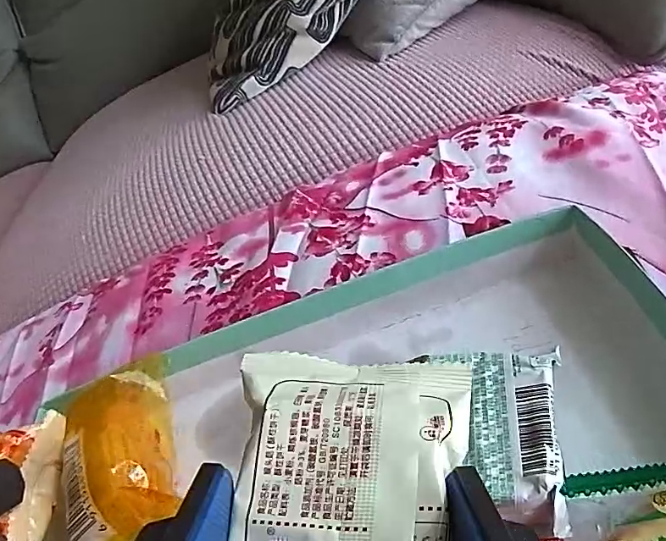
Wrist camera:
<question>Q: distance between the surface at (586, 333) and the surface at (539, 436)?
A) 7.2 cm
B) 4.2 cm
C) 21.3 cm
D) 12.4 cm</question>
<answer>A</answer>
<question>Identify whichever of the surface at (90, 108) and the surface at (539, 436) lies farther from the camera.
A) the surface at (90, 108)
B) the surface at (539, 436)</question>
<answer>A</answer>
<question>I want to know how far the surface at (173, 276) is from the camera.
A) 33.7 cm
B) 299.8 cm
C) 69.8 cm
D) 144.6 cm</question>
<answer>A</answer>
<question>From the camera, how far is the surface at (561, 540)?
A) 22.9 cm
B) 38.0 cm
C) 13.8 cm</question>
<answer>C</answer>
